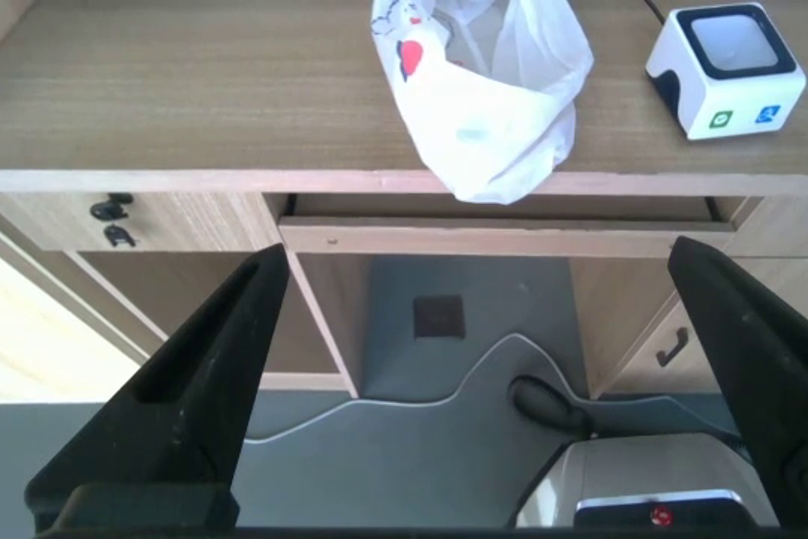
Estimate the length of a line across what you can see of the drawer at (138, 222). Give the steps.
True size ~ 28.4 cm
Edges: (11, 222), (273, 222)
Size in the image = 273 - 11 = 262 px
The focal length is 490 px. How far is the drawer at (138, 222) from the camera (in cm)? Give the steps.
Depth = focal length * true size / size in the image = 490 * 28.4 / 262 = 53.1 cm
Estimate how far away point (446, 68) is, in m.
0.34
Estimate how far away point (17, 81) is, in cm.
51.4
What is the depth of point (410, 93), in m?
0.36
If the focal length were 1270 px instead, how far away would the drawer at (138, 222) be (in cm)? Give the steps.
Depth = focal length * true size / size in the image = 1270 * 28.4 / 262 = 137.7 cm
